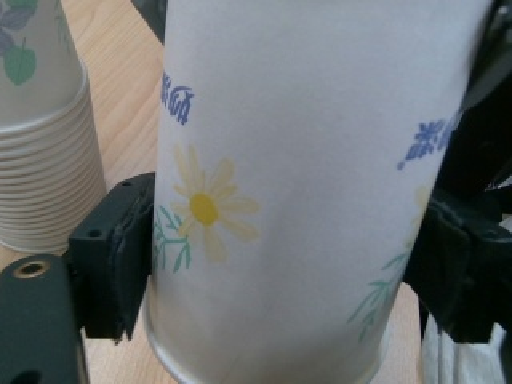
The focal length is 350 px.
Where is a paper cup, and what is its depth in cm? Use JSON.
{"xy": [312, 87], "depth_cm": 5.2}
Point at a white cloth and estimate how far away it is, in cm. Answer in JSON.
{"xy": [456, 364], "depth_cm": 19.5}
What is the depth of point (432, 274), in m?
0.082
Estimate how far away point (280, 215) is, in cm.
6.1
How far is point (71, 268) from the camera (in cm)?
7.2
